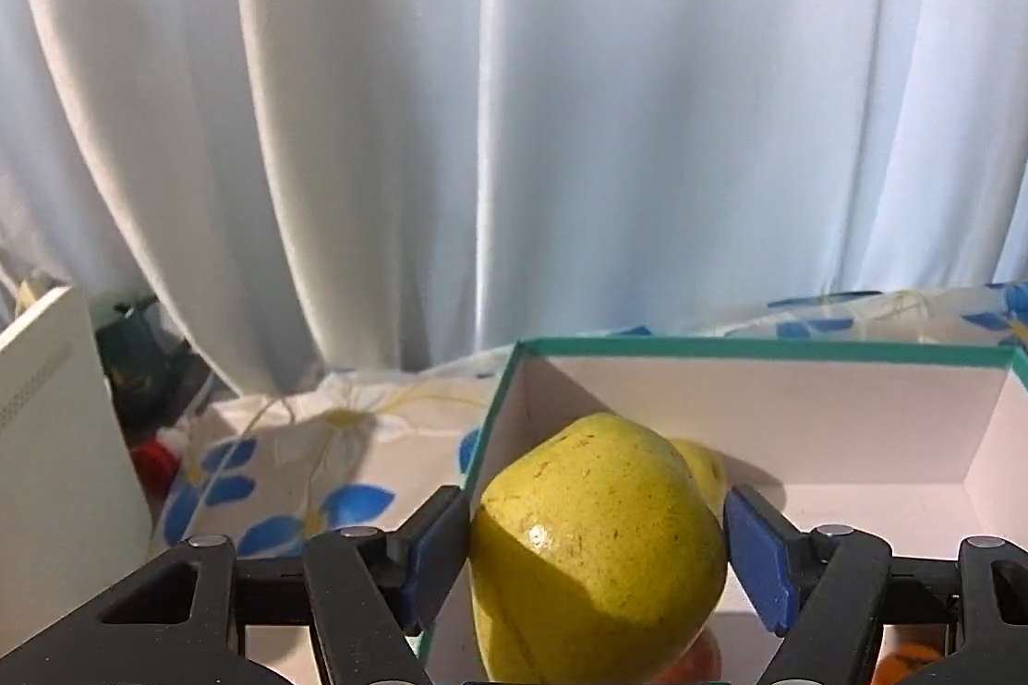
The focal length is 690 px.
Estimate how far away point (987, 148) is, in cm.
51.9
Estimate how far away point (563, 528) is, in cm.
12.2
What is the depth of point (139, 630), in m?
0.064
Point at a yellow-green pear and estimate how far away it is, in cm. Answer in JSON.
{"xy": [597, 553], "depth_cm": 12.0}
